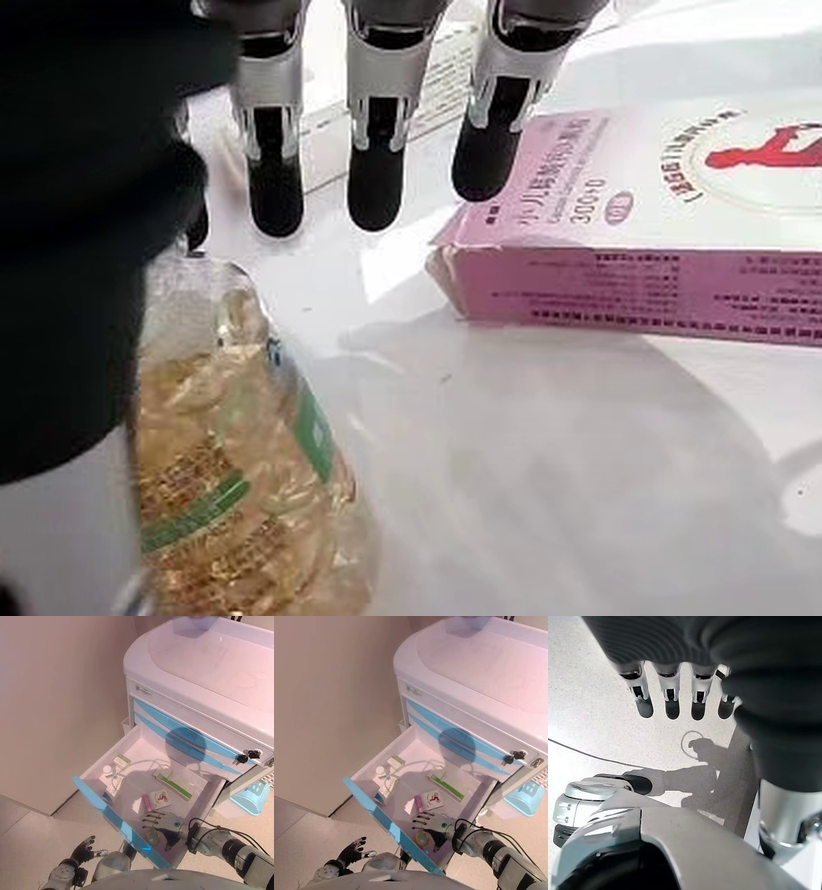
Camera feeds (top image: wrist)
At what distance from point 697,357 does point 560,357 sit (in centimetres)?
3.0

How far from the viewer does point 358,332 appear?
19.6 centimetres

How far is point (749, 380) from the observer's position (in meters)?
0.154

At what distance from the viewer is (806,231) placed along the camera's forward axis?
147mm

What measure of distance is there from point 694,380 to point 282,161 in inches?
4.06

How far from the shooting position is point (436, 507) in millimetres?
147

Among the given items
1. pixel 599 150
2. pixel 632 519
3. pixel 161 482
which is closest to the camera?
pixel 161 482

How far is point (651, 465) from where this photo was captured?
143mm

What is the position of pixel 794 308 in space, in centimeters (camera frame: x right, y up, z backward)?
(8.1, -0.1, -15.2)

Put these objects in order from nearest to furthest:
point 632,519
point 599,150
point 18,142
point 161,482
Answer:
point 18,142
point 161,482
point 632,519
point 599,150

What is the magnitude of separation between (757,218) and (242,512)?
0.124 metres

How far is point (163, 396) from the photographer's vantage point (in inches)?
3.75

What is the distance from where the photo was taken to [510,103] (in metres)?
0.110

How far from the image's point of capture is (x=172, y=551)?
0.102m

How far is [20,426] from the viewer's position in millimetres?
44

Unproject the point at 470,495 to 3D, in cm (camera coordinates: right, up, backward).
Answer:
(1.3, -4.2, -14.7)

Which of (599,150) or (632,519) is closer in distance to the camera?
(632,519)

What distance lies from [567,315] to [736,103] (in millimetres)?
70

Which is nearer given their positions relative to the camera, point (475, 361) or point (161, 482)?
point (161, 482)

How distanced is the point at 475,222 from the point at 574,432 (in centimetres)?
6.0

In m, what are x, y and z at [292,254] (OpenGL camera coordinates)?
(-0.043, 0.019, -0.238)
